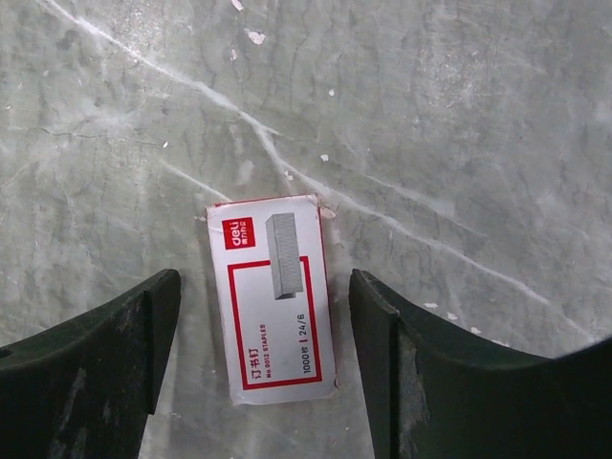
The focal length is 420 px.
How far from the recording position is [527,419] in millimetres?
53

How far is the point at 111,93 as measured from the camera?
5.69 inches

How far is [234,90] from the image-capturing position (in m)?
0.147

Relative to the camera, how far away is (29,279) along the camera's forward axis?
14.8 cm

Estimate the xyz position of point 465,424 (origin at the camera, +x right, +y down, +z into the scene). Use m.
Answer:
(0.023, 0.029, 0.063)

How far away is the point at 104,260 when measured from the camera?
0.490 ft

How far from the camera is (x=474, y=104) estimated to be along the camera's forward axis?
15.2 centimetres

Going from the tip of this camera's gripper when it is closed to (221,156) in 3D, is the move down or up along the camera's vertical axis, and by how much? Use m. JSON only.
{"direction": "up", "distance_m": 0.044}

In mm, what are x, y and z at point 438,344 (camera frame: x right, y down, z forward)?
(25, 22, 79)

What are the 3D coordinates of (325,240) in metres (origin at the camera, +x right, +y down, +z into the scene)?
(0.007, 0.004, 0.153)

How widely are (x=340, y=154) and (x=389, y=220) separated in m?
0.030

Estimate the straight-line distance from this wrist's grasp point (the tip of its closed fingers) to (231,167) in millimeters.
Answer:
42

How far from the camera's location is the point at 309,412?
0.159 meters

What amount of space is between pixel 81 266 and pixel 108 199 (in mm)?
27

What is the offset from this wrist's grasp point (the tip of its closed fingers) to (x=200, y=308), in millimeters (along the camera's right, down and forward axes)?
(-24, 12, 4)

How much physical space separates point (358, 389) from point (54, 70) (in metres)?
0.162

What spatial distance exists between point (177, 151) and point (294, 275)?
0.061 meters

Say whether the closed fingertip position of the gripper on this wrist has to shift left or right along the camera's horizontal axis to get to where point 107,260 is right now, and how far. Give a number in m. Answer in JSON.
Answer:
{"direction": "left", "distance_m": 0.058}

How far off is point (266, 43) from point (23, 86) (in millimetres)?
89

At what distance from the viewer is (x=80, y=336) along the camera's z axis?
3.32 inches

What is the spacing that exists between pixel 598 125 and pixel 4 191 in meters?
0.218

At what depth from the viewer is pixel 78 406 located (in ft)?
0.249
